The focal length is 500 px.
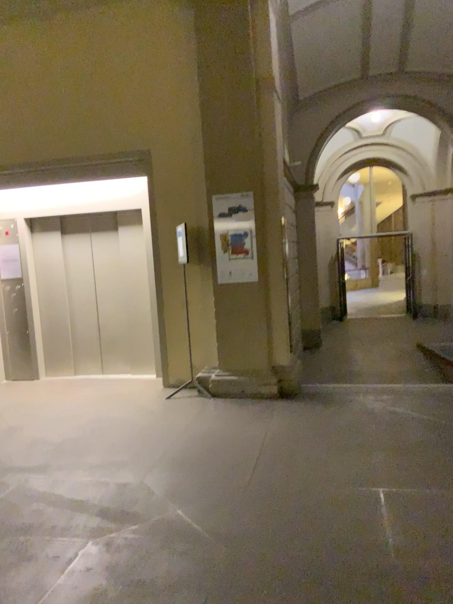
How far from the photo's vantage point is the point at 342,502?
280 cm

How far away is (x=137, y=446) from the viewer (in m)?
3.85

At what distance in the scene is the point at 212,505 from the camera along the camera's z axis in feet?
9.41

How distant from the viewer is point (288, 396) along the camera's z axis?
193 inches

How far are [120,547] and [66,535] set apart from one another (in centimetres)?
35

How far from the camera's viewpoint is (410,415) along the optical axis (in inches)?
162

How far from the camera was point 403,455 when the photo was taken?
3371mm

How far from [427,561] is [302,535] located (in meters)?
0.58

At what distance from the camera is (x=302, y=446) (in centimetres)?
365

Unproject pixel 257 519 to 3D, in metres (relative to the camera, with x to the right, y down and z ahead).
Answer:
(0.17, 1.20, 2.69)

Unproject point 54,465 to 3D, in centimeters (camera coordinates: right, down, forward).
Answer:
(-122, 121, 358)

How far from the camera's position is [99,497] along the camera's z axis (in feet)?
10.0

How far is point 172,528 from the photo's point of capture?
8.71ft

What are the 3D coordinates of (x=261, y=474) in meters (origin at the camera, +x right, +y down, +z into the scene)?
(0.23, 1.15, 3.22)
